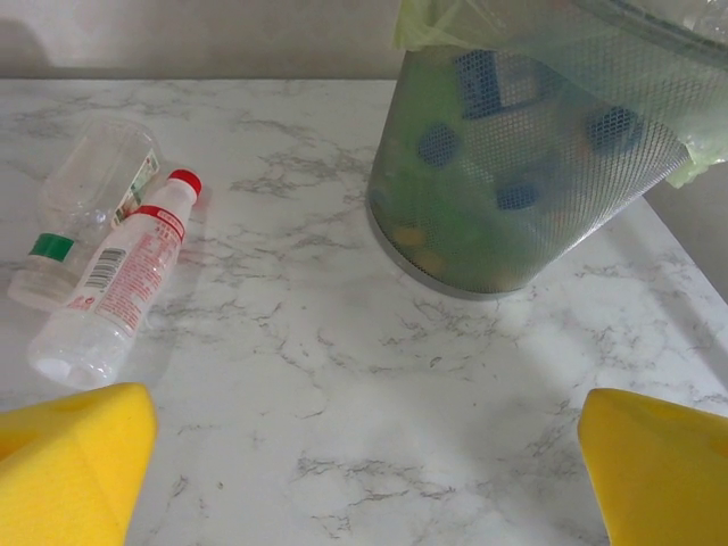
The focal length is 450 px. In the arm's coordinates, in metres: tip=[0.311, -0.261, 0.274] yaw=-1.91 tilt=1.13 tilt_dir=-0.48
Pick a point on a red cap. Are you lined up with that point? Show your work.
Red cap: at (183, 175)
Going straight down, the gripper lands at: (262, 516)
Gap right in the image ≈ -0.109 m
Gap up in the image ≈ 0.264 m
Image right, in the arm's axes = (cos(yaw), sin(yaw)) = (cos(-1.91), sin(-1.91)) = (-0.333, -0.943)
Image up, in the arm's axes = (-sin(yaw), cos(yaw)) = (0.943, -0.333)
Move = gap right × image right + gap up × image up = -0.109 × (-0.333, -0.943) + 0.264 × (0.943, -0.333) = (0.285, 0.015) m
Goal = tip + move = (0.311, -0.261) + (0.285, 0.015) = (0.596, -0.246) m
Length of the move = √(0.285² + 0.015²) = 0.285 m
Lined up (within 0.02 m)? 0.285 ≥ 0.02, so no
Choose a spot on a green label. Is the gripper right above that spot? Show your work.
Green label: at (54, 247)
Going straight down, the gripper lands at: (262, 516)
Gap right in the image ≈ -0.176 m
Gap up in the image ≈ 0.162 m
Image right, in the arm's axes = (cos(yaw), sin(yaw)) = (cos(-1.91), sin(-1.91)) = (-0.333, -0.943)
Image up, in the arm's axes = (-sin(yaw), cos(yaw)) = (0.943, -0.333)
Move = gap right × image right + gap up × image up = -0.176 × (-0.333, -0.943) + 0.162 × (0.943, -0.333) = (0.211, 0.112) m
Goal = tip + move = (0.311, -0.261) + (0.211, 0.112) = (0.522, -0.149) m
Length of the move = √(0.211² + 0.112²) = 0.239 m
Lined up (within 0.02 m)? 0.239 ≥ 0.02, so no
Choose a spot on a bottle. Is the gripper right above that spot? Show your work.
Bottle: at (82, 347)
Going straight down, the gripper lands at: (262, 516)
Gap right in the image ≈ -0.129 m
Gap up in the image ≈ 0.085 m
Image right, in the arm's axes = (cos(yaw), sin(yaw)) = (cos(-1.91), sin(-1.91)) = (-0.333, -0.943)
Image up, in the arm's axes = (-sin(yaw), cos(yaw)) = (0.943, -0.333)
Move = gap right × image right + gap up × image up = -0.129 × (-0.333, -0.943) + 0.085 × (0.943, -0.333) = (0.123, 0.093) m
Goal = tip + move = (0.311, -0.261) + (0.123, 0.093) = (0.434, -0.168) m
Length of the move = √(0.123² + 0.093²) = 0.154 m
Lined up (within 0.02 m)? 0.154 ≥ 0.02, so no
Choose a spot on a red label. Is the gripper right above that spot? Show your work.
Red label: at (163, 215)
Going straight down, the gripper lands at: (262, 516)
Gap right in the image ≈ -0.111 m
Gap up in the image ≈ 0.206 m
Image right, in the arm's axes = (cos(yaw), sin(yaw)) = (cos(-1.91), sin(-1.91)) = (-0.333, -0.943)
Image up, in the arm's axes = (-sin(yaw), cos(yaw)) = (0.943, -0.333)
Move = gap right × image right + gap up × image up = -0.111 × (-0.333, -0.943) + 0.206 × (0.943, -0.333) = (0.231, 0.036) m
Goal = tip + move = (0.311, -0.261) + (0.231, 0.036) = (0.542, -0.225) m
Length of the move = √(0.231² + 0.036²) = 0.234 m
Lined up (within 0.02 m)? 0.234 ≥ 0.02, so no
